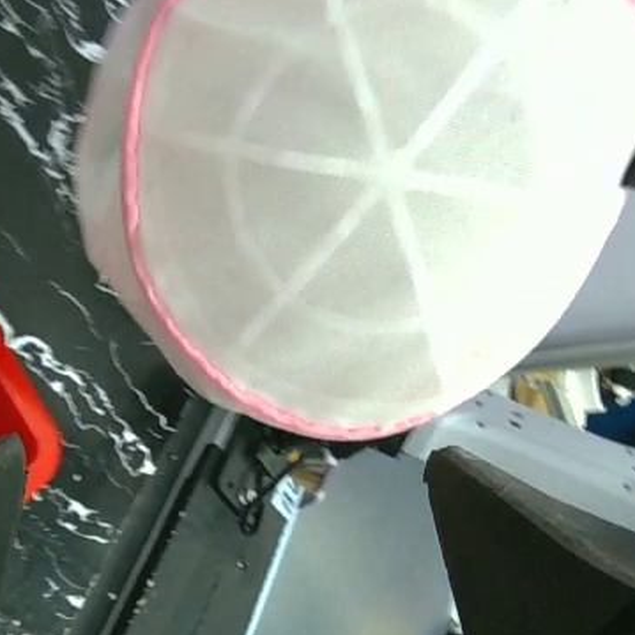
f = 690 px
Does the extended centerline of the gripper come within 0.8 inches of the bag located at (377,183)?
[a] No
[b] Yes
-> [a] No
How far from the camera would you say the bag located at (377,183) is?
[a] 12.5 inches
[b] 6.9 inches
-> [b] 6.9 inches
